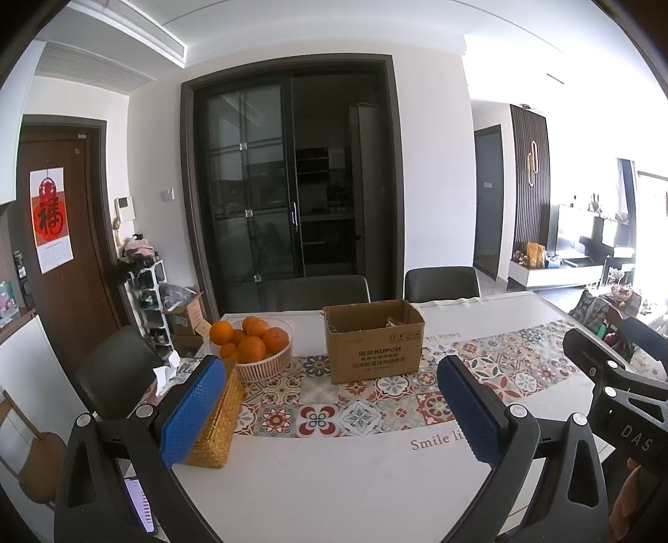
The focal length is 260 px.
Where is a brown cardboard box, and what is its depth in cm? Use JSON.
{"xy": [373, 341], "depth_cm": 56.5}
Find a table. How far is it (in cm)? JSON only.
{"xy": [334, 484], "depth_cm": 35.0}
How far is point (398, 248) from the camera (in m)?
1.745
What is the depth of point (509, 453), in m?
0.047
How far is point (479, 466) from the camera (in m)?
0.330
